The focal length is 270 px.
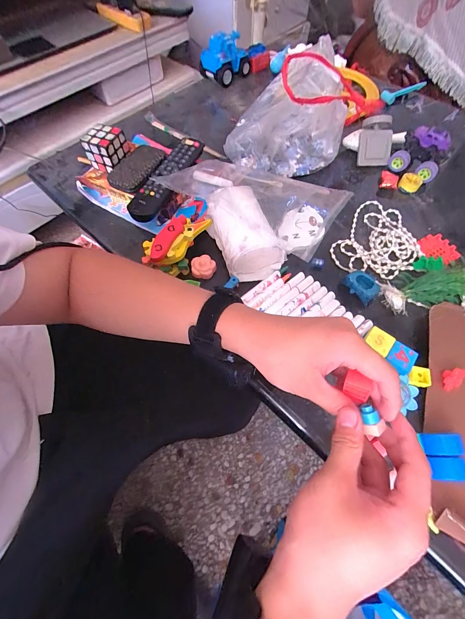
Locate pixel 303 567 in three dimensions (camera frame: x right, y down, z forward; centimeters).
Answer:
(4.4, 15.9, 16.9)

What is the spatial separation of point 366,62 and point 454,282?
1.061 m

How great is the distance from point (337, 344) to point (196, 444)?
578 mm

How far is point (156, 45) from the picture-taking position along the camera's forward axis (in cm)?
76.0

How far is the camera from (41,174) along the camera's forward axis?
503 millimetres

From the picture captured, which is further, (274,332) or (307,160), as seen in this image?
(307,160)

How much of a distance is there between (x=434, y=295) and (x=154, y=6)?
3.125 feet

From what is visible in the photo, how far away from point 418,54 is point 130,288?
1147 millimetres

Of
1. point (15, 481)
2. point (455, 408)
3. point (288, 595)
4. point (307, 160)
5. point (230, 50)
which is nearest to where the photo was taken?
point (288, 595)

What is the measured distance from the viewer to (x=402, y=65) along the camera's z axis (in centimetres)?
92.0

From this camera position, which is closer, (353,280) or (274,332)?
(274,332)

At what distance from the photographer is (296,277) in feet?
1.313

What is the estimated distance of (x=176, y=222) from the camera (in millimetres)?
386

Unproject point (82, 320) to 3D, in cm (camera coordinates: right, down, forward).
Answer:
(-16.9, 1.3, 30.9)

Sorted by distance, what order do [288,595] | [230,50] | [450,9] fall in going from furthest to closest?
1. [450,9]
2. [230,50]
3. [288,595]

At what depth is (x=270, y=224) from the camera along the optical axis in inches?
15.04

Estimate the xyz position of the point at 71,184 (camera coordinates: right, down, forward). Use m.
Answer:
(-0.289, -0.225, 0.492)

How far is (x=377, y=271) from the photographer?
1.337 ft

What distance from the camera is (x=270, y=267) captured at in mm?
404

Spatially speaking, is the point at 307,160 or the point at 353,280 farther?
the point at 307,160

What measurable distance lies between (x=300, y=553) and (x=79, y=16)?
1.134 meters

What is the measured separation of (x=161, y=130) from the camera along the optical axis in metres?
0.598

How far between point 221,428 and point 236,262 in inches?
10.17
